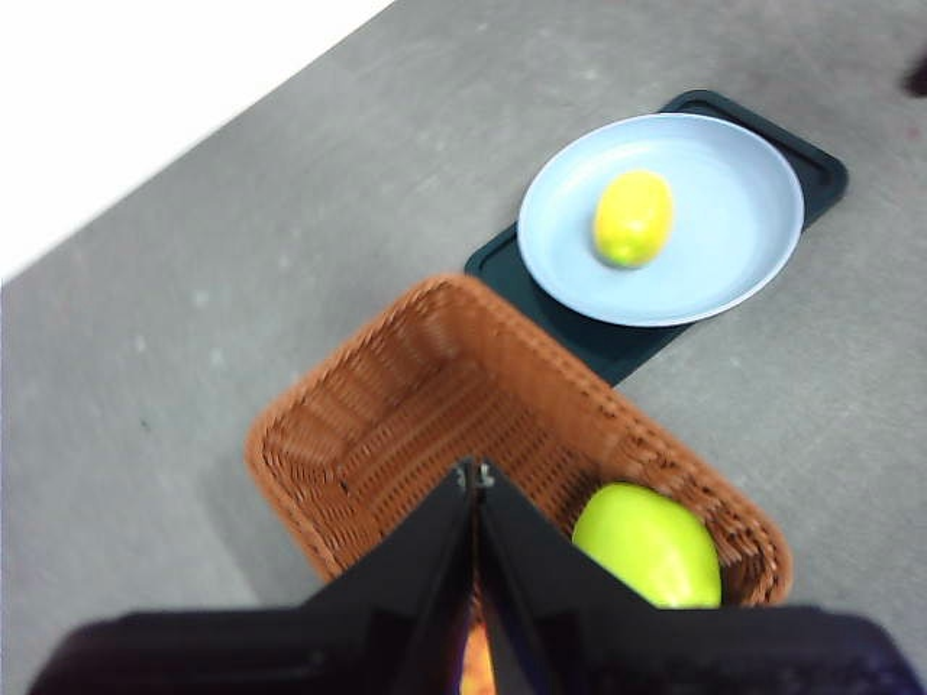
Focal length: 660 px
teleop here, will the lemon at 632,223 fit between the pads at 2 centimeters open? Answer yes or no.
no
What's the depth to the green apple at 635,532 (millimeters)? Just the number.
327
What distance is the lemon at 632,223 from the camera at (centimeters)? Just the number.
45.9
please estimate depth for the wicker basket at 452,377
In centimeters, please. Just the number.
48.2
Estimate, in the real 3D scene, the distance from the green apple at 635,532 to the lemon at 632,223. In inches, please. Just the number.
8.8
